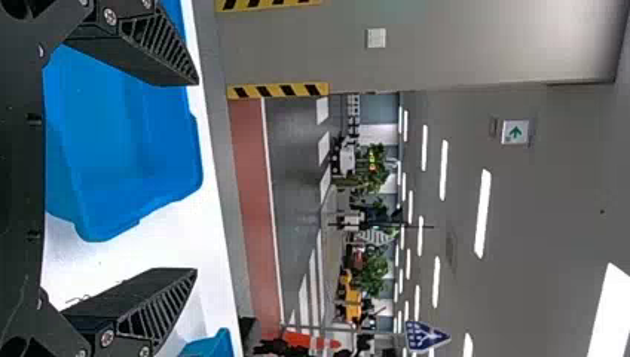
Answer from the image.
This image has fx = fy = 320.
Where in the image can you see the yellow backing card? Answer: Not in this picture.
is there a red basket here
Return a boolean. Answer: False
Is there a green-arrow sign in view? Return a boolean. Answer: True
